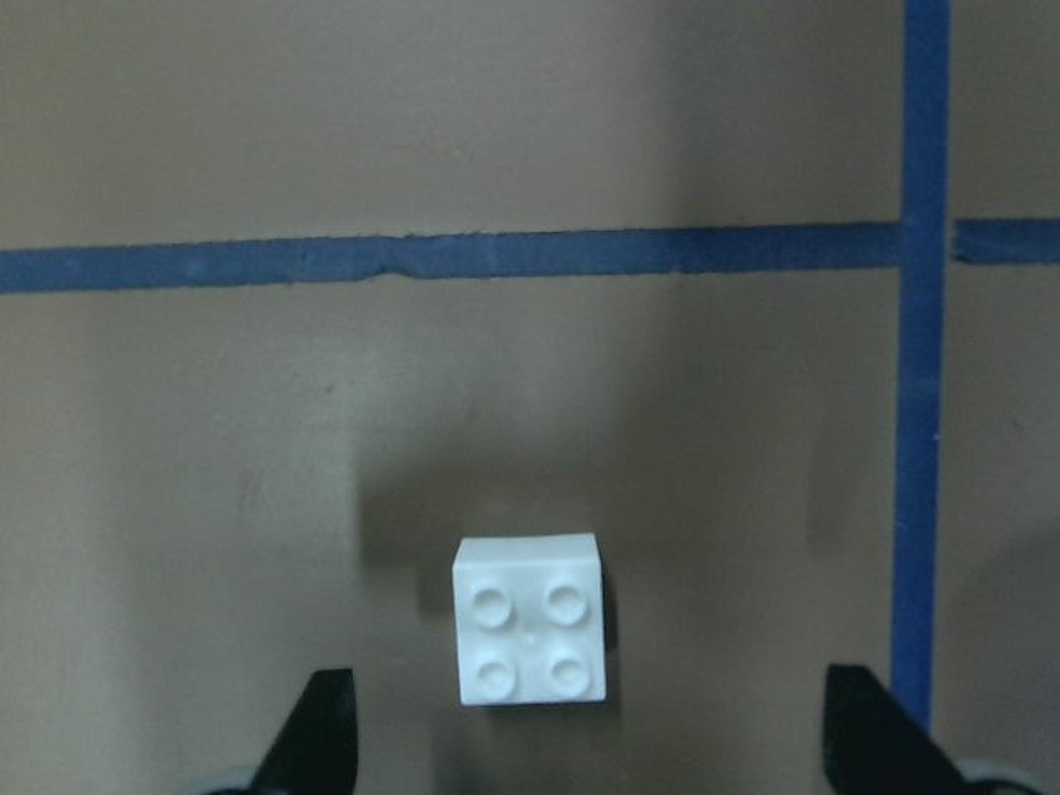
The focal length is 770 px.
> Determine the physical width of the block. No need to be exact.
0.03 metres
